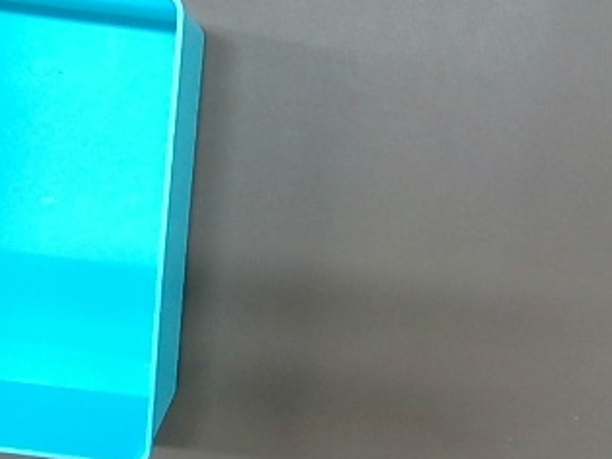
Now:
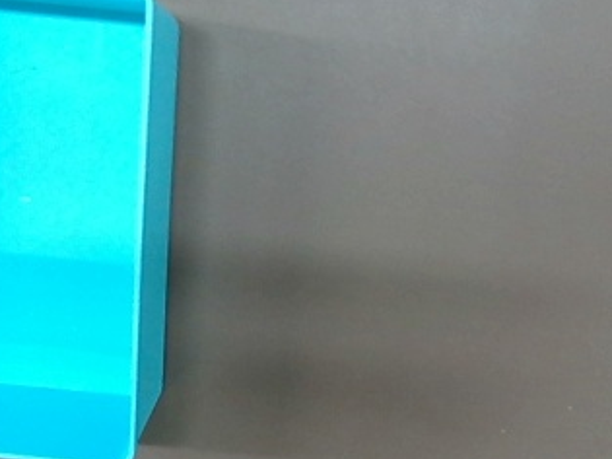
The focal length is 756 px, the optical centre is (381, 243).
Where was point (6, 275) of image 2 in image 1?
[26, 274]
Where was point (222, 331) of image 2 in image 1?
[236, 335]
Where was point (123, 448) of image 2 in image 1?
[139, 447]
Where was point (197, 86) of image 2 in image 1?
[219, 94]
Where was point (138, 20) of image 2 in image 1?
[168, 28]
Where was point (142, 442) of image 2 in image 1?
[157, 442]
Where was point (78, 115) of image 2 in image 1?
[102, 120]
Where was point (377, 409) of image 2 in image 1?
[387, 415]
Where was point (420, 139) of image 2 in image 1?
[436, 151]
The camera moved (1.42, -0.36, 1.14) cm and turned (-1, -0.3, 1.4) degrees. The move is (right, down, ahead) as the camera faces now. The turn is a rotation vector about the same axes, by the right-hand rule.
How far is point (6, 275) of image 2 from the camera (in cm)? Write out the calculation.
Match in image 1: (26, 274)
Lens distortion: small
Corrected for the turn = (26, 274) rotated by (1, 0.3, -1.4) degrees = (32, 269)
Disparity in x = 32 − 6 = 26 px
Pixels from centre = 32 − 381 = -349 px
Depth = (focal length × move right − pixels from centre × move ahead) / disparity = (756 × 1.42 − (-349) × 1.14) / 26 = (1073.52 − (-397.86)) / 26 = 1471.38 / 26 = 56.6 cm
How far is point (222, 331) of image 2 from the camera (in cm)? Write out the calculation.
Match in image 1: (236, 335)
Lens distortion: small
Corrected for the turn = (236, 335) rotated by (1, 0.3, -1.4) degrees = (243, 325)
Disparity in x = 243 − 222 = 21 px
Pixels from centre = 243 − 381 = -138 px
Depth = (focal length × move right − pixels from centre × move ahead) / disparity = (756 × 1.42 − (-138) × 1.14) / 21 = (1073.52 − (-157.32)) / 21 = 1230.84 / 21 = 58.6 cm
